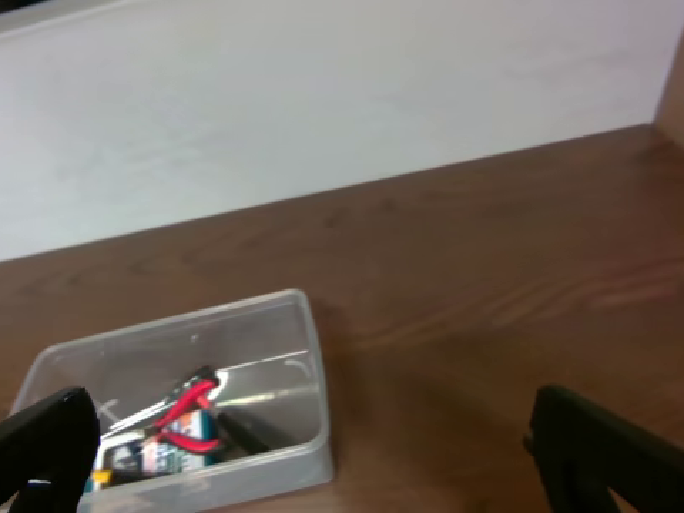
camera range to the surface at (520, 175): 75.6 centimetres
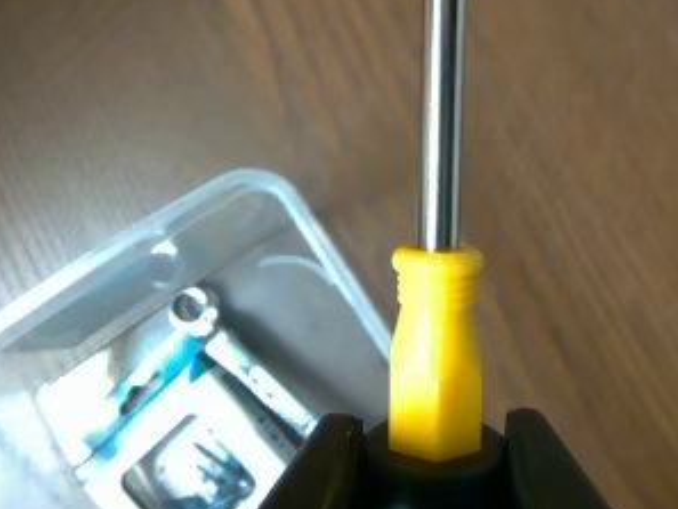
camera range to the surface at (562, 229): 34.3 centimetres
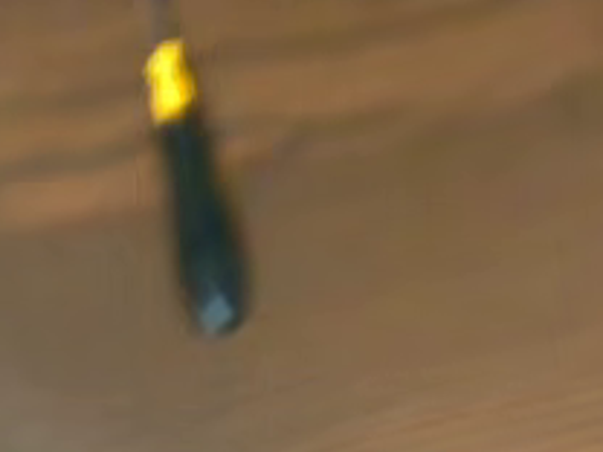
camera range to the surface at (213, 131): 34.2 centimetres
